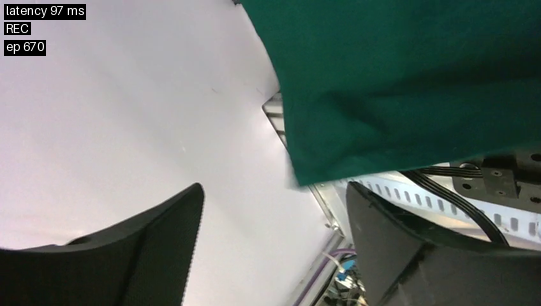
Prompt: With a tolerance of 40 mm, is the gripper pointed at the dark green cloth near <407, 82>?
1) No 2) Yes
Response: 1

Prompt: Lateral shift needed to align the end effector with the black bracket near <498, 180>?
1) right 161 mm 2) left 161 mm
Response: 1

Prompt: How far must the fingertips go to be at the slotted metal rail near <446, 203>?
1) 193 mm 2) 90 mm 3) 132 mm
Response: 1

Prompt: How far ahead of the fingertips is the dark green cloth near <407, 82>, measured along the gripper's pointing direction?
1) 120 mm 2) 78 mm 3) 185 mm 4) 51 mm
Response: 2

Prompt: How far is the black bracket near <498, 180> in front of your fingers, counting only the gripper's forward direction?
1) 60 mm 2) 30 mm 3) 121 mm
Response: 2

